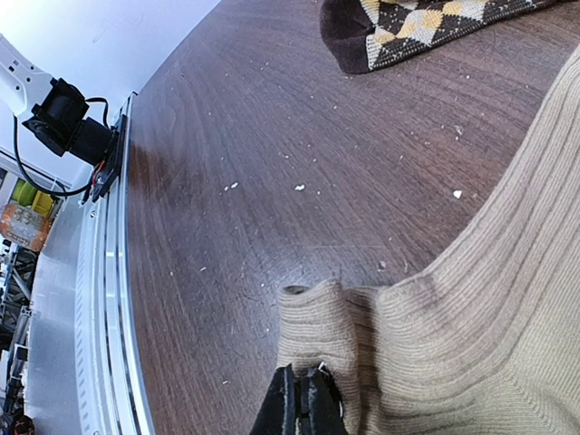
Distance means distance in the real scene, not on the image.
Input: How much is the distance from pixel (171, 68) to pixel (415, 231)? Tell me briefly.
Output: Going straight from pixel (171, 68) to pixel (415, 231) covers 46.3 centimeters.
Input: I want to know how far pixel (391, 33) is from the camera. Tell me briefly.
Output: Looking through the camera, pixel (391, 33) is about 14.2 centimeters away.
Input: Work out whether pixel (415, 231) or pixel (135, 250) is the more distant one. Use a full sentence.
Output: Checking pixel (415, 231) against pixel (135, 250), the farther from the camera turns out to be pixel (135, 250).
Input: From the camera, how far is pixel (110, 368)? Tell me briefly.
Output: Measured from the camera, pixel (110, 368) is 19.1 centimeters away.
